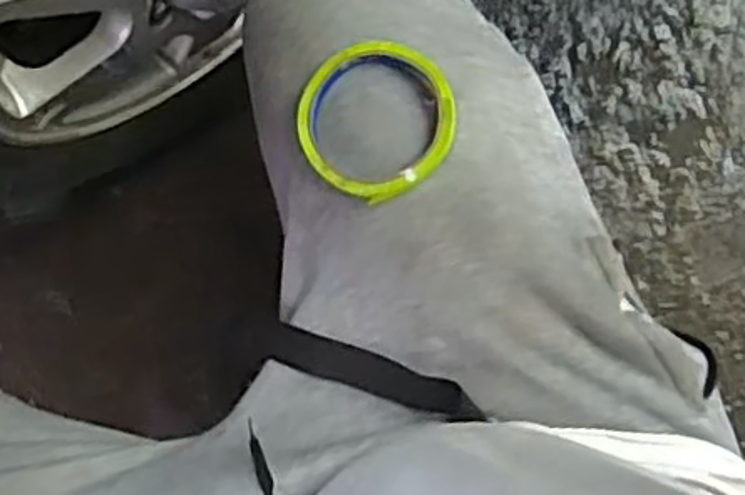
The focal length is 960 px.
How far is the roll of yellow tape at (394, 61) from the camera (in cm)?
58.0
